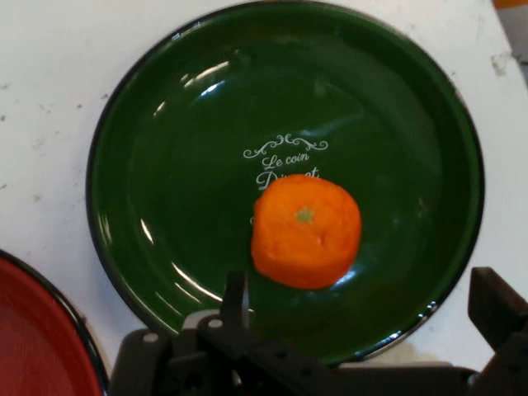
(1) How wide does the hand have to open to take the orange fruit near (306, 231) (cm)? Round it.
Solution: Approximately 6 cm
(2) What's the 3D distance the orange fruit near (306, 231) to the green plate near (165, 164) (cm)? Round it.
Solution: Approximately 11 cm
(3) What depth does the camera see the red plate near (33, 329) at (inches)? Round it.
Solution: Approximately 11 in
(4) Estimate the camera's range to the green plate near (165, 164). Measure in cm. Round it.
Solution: Approximately 31 cm
